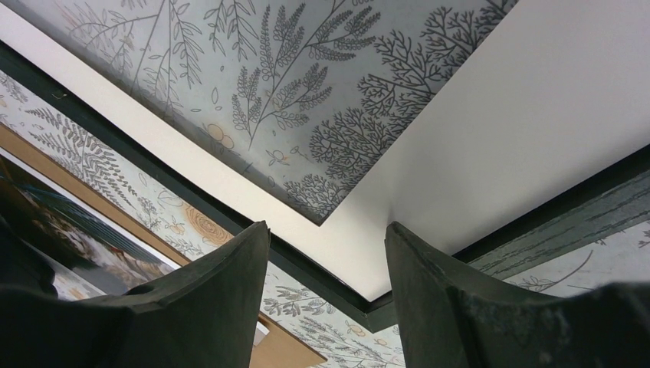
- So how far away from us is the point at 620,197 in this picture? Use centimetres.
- About 9.5 centimetres.
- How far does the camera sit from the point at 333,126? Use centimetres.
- About 13.6 centimetres.
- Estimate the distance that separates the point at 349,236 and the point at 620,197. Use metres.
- About 0.107 metres.
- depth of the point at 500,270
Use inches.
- About 5.1 inches.
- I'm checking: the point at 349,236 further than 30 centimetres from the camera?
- No.
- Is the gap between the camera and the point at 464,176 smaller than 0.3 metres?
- Yes.
